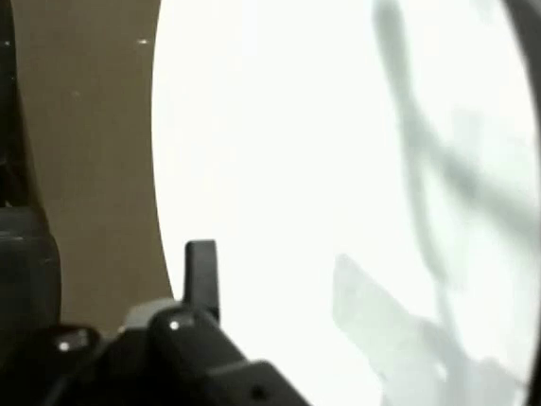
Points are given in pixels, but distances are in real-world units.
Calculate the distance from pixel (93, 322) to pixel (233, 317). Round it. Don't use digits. nine inches
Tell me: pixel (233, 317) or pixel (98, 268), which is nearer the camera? pixel (233, 317)
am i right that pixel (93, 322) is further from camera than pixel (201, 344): yes
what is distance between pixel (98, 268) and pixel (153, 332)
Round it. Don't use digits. thirteen inches
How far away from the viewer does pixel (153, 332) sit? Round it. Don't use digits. five inches
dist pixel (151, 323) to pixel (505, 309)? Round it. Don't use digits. three inches
